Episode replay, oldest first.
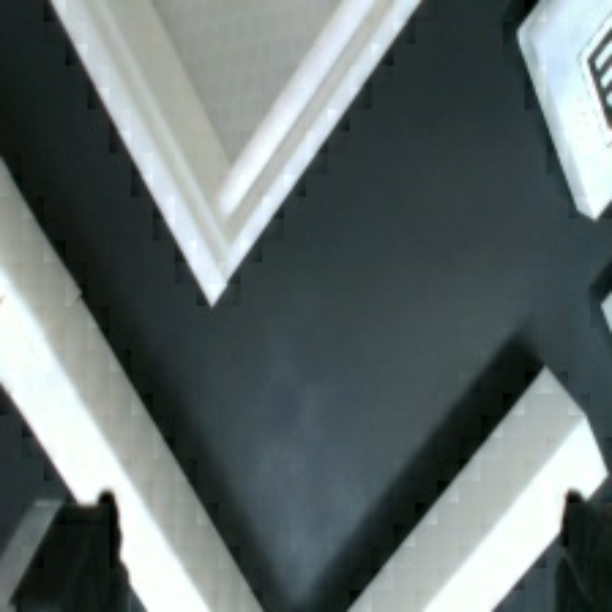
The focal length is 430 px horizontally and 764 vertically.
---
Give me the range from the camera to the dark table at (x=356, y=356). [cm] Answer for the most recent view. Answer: Around 20.0 centimetres.
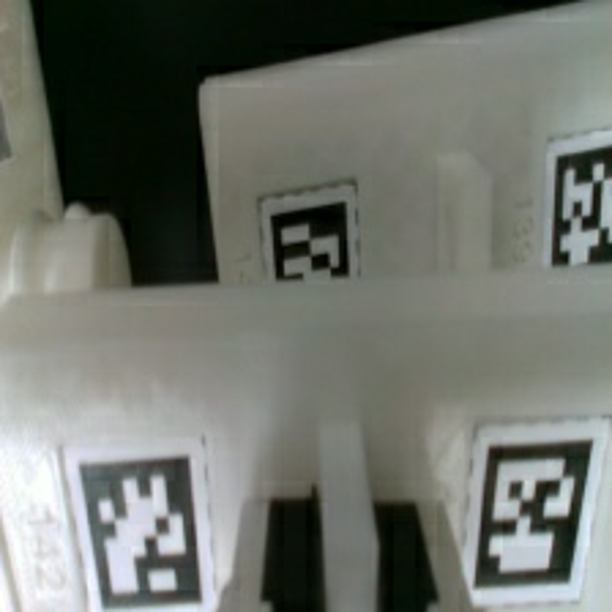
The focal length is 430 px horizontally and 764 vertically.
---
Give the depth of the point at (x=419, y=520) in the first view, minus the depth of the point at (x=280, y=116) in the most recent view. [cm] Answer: 10.6 centimetres.
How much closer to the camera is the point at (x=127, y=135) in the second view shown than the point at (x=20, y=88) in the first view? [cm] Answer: 5.5 centimetres.
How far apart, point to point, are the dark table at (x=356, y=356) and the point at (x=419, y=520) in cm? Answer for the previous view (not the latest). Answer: Around 5.9 centimetres.
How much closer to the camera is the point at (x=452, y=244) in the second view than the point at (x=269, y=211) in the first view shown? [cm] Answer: 2.5 centimetres.
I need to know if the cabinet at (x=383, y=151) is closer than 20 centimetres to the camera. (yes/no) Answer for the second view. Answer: Yes.
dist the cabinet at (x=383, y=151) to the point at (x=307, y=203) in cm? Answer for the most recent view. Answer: Around 2.1 centimetres.
